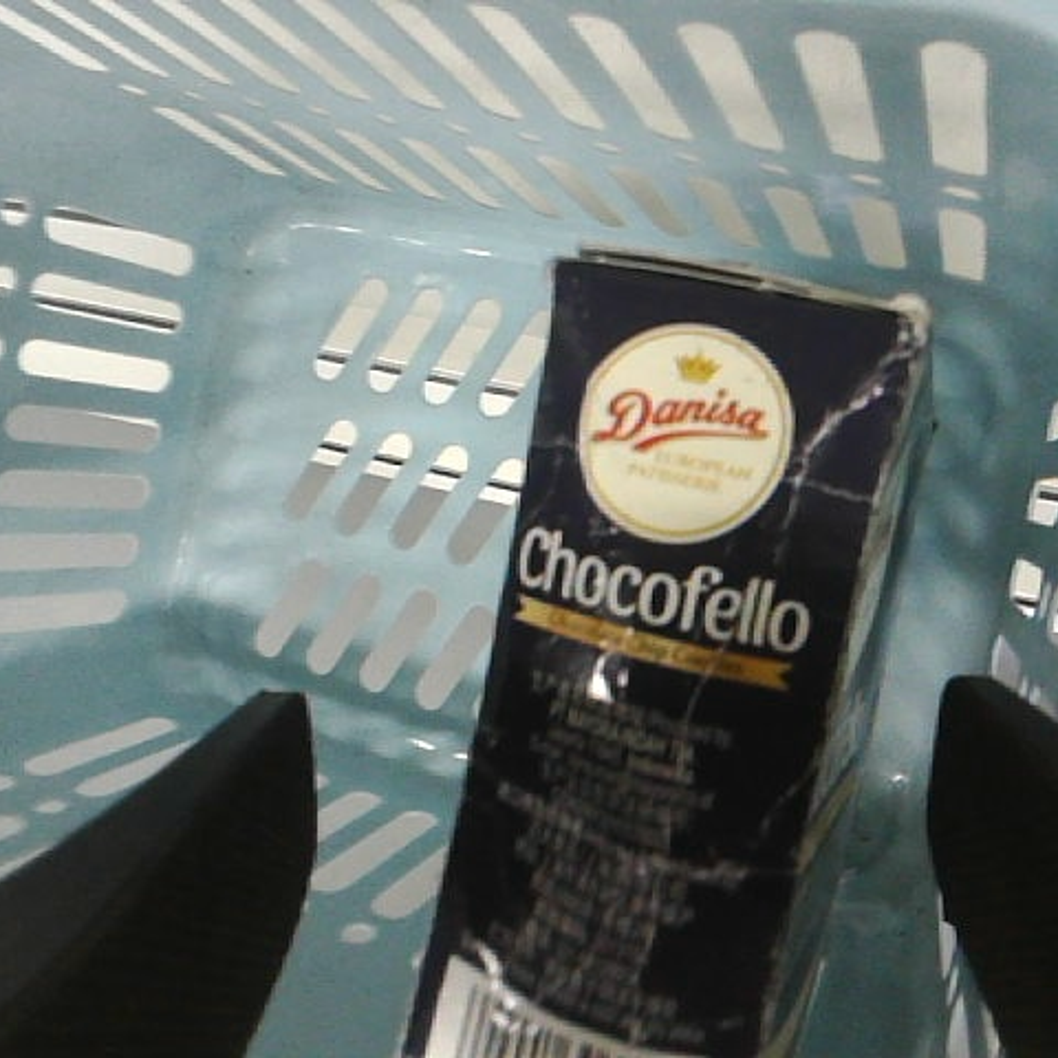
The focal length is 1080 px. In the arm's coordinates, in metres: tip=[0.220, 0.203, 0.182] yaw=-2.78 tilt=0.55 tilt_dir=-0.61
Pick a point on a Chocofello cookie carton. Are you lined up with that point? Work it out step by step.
Chocofello cookie carton: at (686, 660)
Spot straight below the gripper: (618, 768)
Gap right in the picture ≈ 0.009 m
Gap up in the picture ≈ 0.013 m
Picture right, in the arm's axes = (cos(yaw), sin(yaw)) = (cos(-2.78), sin(-2.78)) = (-0.935, -0.354)
Picture up, in the arm's axes = (-sin(yaw), cos(yaw)) = (0.354, -0.935)
Move = gap right × picture right + gap up × picture up = 0.009 × (-0.935, -0.354) + 0.013 × (0.354, -0.935) = (-0.004, -0.015) m
Goal = tip + move = (0.220, 0.203) + (-0.004, -0.015) = (0.216, 0.188) m
Length of the move = √((-0.004)² + (-0.015)²) = 0.016 m
Lined up (within 0.02 m)? 0.016 < 0.02, so yes
